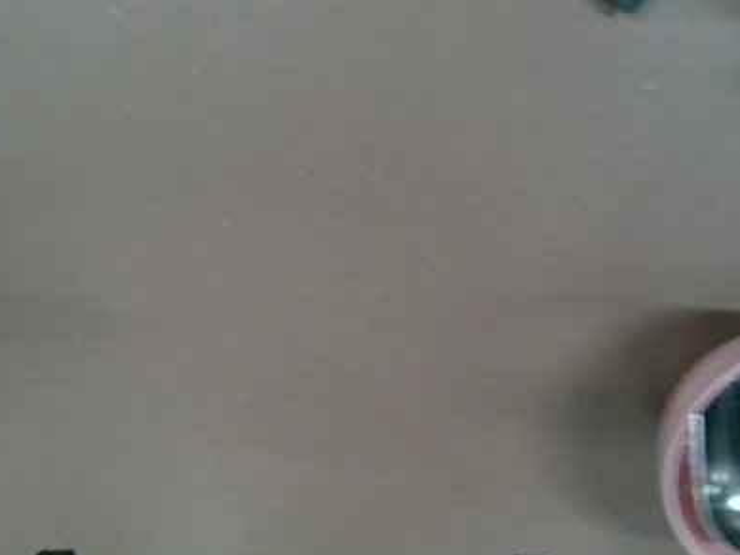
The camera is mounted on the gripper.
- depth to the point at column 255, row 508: 62.1 cm
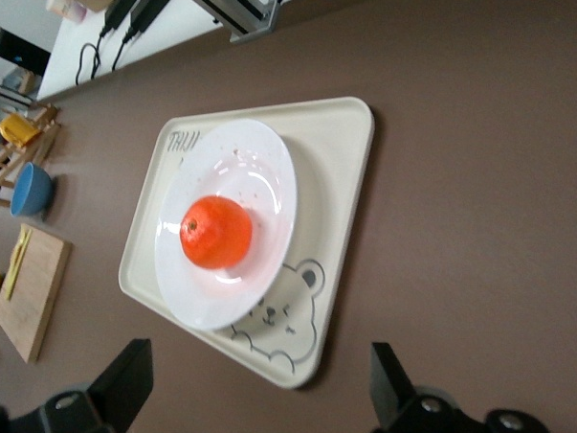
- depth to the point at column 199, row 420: 38.8 cm
